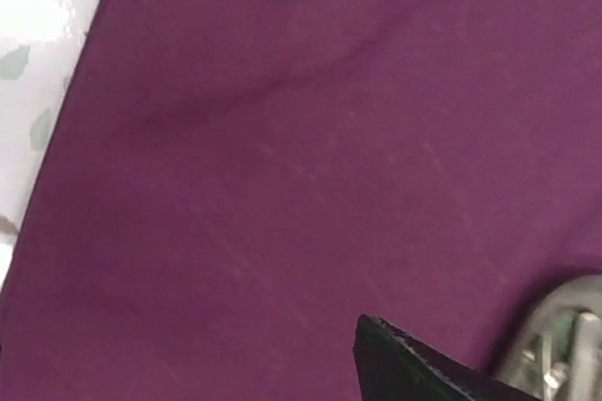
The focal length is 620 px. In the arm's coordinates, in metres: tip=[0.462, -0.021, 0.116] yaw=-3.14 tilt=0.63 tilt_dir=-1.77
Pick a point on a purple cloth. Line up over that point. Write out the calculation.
Purple cloth: pixel (387, 80)
Spot straight below the gripper: (152, 233)
Gap right in the image ~ 0.091 m
Gap up in the image ~ 0.059 m
Image right, in the arm's axes = (cos(yaw), sin(yaw)) = (cos(-3.14), sin(-3.14)) = (-1.000, -0.002)
Image up, in the arm's axes = (-sin(yaw), cos(yaw)) = (0.002, -1.000)
Move = gap right * image right + gap up * image up = 0.091 * (-1.000, -0.002) + 0.059 * (0.002, -1.000) = (-0.091, -0.059) m
New position = tip + move = (0.462, -0.021) + (-0.091, -0.059) = (0.371, -0.080) m
Distance to move = sqrt((-0.091)**2 + (-0.059)**2) = 0.108 m
Already lined up (within 0.02 m)? 0.108 >= 0.02, so no
